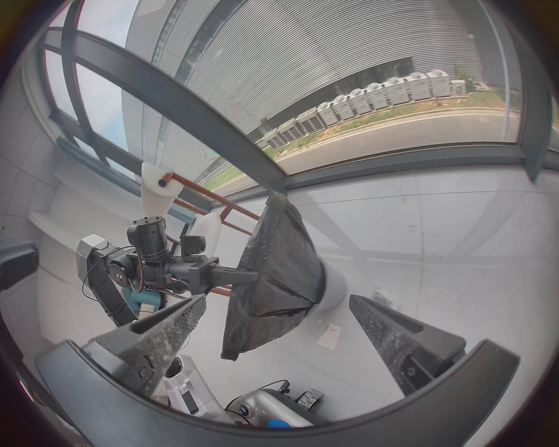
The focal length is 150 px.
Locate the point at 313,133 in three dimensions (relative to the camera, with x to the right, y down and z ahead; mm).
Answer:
(171, -453, 678)

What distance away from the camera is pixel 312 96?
0.495 m

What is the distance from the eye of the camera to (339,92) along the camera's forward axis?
441 mm

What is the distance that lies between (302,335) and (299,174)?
0.917 m

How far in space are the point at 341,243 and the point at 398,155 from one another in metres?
0.504

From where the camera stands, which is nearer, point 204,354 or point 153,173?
point 153,173

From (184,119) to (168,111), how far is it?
85 mm

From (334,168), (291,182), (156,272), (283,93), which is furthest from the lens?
(291,182)

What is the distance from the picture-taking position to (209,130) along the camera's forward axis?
2.015 ft

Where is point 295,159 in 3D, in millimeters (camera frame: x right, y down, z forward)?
(98, -389, 865)

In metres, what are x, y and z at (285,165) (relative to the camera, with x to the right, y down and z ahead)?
(0.040, -0.380, 0.944)

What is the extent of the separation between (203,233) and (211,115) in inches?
22.05

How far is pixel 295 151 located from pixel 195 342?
1.811 meters

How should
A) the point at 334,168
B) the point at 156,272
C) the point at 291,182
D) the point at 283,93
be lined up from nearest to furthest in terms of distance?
the point at 156,272
the point at 283,93
the point at 334,168
the point at 291,182

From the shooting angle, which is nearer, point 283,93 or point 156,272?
point 156,272

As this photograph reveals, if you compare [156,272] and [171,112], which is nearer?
[156,272]

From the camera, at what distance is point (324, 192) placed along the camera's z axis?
844 millimetres

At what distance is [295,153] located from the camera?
2.719 ft

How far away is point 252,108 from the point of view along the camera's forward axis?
2.077ft

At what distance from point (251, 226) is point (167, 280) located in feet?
3.239

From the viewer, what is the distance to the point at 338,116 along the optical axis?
545mm

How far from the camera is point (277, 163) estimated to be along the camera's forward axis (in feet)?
3.083

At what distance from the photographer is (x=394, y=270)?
1.519 ft
